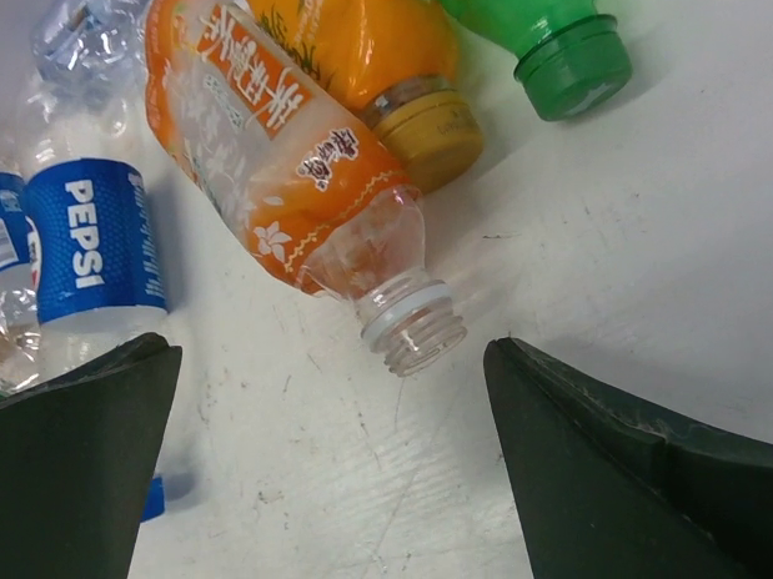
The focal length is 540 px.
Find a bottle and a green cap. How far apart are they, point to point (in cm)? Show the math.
Bottle: at (310, 190), depth ~ 16.5 cm
Green cap: at (575, 69), depth ~ 16.2 cm
Difference in the image plane ~ 8.8 cm
Depth difference = 16.5 - 16.2 = 0.3 cm
Distance = sqrt(difference in the image plane**2 + depth difference**2) = sqrt(8.8**2 + 0.3**2) = 8.8 cm
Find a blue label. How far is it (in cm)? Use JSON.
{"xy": [96, 271], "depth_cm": 24.7}
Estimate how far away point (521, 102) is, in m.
0.196
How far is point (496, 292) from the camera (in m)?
0.191
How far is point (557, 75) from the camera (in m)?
0.165
